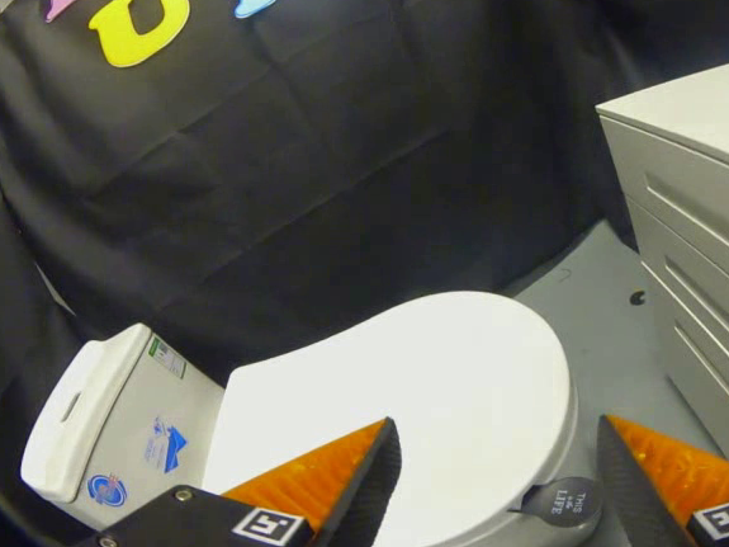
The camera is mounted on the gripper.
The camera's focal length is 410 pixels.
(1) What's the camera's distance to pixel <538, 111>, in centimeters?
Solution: roughly 99.1 cm
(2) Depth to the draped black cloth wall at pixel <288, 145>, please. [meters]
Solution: roughly 1.007 m
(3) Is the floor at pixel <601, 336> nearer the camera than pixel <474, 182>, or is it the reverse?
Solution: the floor at pixel <601, 336>
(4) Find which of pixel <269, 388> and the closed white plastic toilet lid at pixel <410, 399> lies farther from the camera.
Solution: pixel <269, 388>
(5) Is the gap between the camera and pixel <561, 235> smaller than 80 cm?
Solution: no
